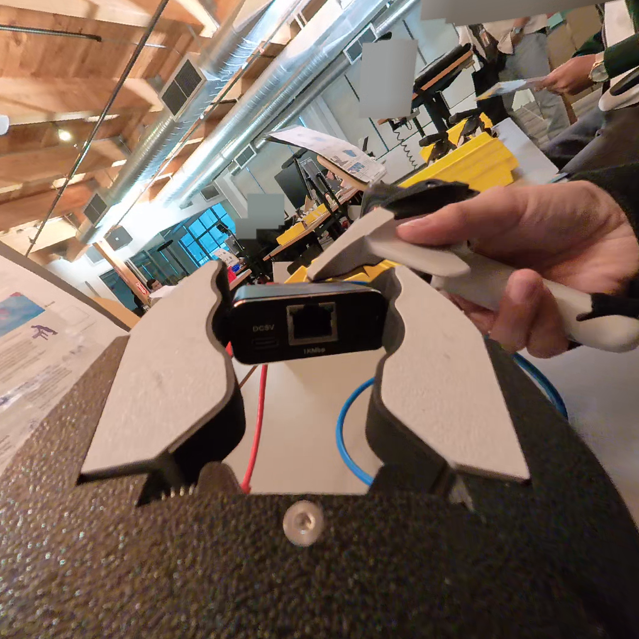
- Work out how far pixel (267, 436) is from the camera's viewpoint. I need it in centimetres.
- 43.8 cm
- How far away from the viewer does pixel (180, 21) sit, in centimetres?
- 301.6 cm
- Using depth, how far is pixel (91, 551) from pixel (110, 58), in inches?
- 195.7 in
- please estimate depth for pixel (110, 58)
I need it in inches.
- 132.7 in
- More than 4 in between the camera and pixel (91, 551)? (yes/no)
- no
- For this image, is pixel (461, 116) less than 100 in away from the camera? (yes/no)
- yes
